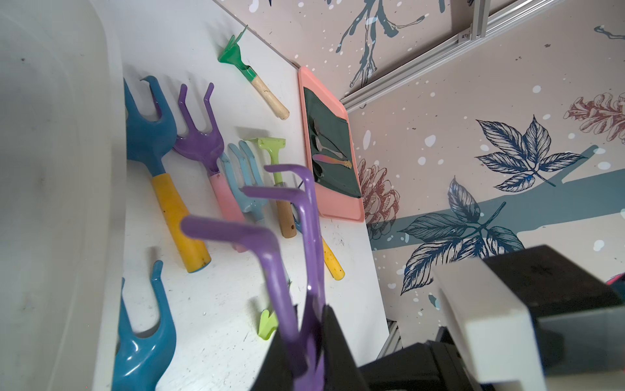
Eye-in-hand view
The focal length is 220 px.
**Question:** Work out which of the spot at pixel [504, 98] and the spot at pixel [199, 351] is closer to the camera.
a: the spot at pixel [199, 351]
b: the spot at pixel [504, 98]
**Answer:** a

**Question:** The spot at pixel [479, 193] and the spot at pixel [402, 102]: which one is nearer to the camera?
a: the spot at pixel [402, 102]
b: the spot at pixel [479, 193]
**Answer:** b

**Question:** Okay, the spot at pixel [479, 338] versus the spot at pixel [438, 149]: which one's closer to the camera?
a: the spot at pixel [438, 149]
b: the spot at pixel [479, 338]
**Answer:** b

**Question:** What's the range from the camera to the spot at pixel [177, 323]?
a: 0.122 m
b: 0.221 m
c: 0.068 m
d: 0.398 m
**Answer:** b

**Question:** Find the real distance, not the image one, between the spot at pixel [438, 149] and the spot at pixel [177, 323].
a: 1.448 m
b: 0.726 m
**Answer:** b

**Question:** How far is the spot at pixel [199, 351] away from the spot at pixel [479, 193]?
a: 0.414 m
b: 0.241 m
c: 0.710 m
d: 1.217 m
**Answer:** c

